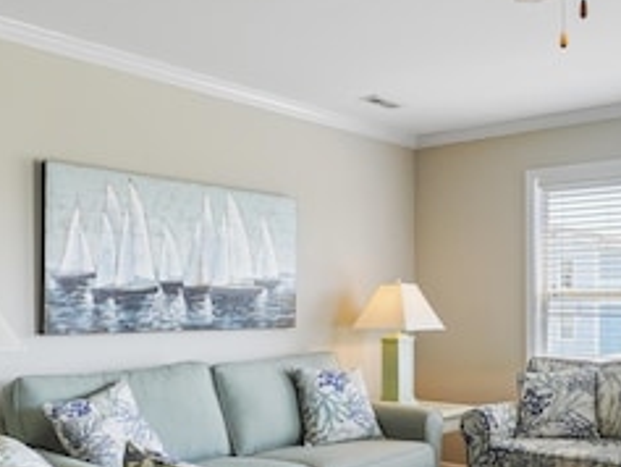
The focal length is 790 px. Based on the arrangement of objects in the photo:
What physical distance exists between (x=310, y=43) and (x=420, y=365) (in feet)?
8.90

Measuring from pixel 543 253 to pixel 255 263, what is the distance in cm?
190

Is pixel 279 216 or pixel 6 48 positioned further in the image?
pixel 279 216

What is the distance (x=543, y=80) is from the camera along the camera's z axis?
4.23 meters

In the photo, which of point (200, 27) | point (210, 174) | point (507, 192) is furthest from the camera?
point (507, 192)

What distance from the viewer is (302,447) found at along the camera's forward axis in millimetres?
4031

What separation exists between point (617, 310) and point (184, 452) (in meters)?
2.71

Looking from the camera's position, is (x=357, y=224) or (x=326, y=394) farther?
(x=357, y=224)

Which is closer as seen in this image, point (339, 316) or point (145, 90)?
point (145, 90)

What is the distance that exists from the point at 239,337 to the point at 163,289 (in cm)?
60

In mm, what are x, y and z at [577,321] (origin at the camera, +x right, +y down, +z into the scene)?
(1708, 561, 4853)

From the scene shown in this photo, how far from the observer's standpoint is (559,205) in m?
5.02

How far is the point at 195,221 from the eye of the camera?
4.26m

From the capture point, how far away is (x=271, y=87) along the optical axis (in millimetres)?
4557

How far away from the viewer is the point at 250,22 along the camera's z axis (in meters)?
3.51

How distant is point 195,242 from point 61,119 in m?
0.88

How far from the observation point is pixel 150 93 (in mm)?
4207

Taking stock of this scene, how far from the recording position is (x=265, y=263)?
15.1ft

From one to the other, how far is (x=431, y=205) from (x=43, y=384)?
10.1 feet

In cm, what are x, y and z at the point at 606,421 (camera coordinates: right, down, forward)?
(161, 102, 408)

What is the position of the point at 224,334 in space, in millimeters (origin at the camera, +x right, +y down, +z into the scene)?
(-459, 568, 4417)

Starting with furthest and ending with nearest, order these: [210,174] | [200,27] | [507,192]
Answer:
[507,192]
[210,174]
[200,27]

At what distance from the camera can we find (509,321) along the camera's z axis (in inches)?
202
